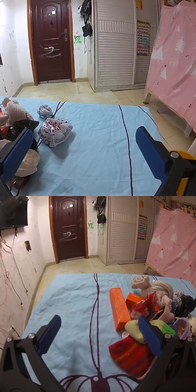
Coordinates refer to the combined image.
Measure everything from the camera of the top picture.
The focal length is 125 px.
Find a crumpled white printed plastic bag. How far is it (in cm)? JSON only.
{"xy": [55, 131], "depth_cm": 20.1}
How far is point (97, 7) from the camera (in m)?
1.578
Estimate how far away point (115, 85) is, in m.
2.195
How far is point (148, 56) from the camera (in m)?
2.079
